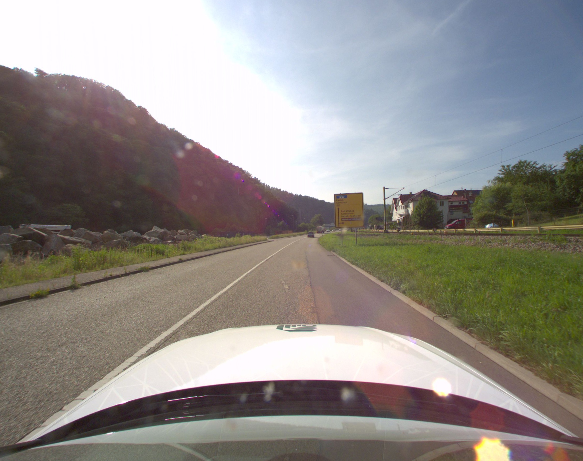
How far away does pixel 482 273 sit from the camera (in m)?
5.46

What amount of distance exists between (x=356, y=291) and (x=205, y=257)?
39.5 ft

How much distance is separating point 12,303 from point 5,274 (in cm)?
335

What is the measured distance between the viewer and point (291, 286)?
7.03 m

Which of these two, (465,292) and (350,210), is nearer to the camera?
(465,292)

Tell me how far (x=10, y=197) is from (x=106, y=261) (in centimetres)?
7420

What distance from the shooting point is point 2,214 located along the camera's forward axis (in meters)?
59.2

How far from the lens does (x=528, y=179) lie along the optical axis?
144 feet

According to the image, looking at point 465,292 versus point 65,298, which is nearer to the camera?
point 465,292

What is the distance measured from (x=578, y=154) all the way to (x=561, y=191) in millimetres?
5619

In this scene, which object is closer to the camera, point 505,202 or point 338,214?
point 338,214

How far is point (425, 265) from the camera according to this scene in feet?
22.6

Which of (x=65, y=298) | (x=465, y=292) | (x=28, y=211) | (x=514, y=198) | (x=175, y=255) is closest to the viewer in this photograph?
(x=465, y=292)

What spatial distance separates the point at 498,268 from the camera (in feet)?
20.0

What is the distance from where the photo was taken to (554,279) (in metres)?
4.53

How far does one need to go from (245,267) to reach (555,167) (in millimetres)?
61605

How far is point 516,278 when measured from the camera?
505cm

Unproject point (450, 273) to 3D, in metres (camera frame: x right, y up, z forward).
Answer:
(4.03, -1.09, 6.18)

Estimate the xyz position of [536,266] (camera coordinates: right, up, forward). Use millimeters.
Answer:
(5711, -820, 5644)

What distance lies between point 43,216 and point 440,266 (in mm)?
93928

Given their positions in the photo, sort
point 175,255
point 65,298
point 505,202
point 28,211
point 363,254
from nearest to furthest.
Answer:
point 65,298 → point 363,254 → point 175,255 → point 505,202 → point 28,211

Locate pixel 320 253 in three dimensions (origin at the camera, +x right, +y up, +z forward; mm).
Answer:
(2304, -1738, 19012)

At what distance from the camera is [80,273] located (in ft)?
29.2
